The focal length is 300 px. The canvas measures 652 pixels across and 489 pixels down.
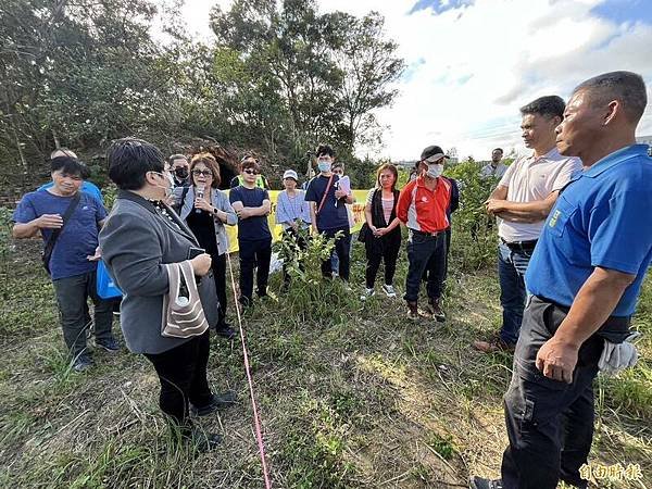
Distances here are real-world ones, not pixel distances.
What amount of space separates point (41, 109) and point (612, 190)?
10.4 m

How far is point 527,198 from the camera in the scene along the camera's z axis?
2.26 meters

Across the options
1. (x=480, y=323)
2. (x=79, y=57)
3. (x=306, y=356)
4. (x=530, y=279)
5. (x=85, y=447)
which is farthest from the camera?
(x=79, y=57)

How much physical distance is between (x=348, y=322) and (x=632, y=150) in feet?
8.78

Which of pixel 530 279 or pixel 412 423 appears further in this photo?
pixel 412 423

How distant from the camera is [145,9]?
895 cm

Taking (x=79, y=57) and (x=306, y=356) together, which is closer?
(x=306, y=356)

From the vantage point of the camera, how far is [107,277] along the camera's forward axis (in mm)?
2852

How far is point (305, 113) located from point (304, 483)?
19.2 metres

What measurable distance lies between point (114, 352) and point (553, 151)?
416cm

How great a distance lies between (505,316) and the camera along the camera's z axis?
9.08 ft

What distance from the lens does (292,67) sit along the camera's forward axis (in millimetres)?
17016

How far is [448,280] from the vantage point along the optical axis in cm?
450

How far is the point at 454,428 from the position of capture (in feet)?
6.82

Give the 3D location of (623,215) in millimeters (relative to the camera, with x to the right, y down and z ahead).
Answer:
(1016, -98, 1039)

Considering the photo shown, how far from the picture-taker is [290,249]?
3.81 metres

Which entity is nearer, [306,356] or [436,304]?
[306,356]

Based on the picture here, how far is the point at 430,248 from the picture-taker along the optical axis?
319 cm

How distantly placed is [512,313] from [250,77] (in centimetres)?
1427

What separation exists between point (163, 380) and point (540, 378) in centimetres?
190

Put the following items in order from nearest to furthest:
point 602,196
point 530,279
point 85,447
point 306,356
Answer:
point 602,196
point 530,279
point 85,447
point 306,356

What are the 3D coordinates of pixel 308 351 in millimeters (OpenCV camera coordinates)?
(-171, 1021, 2898)

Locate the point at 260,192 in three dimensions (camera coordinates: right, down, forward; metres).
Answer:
(-0.75, -0.59, 3.47)
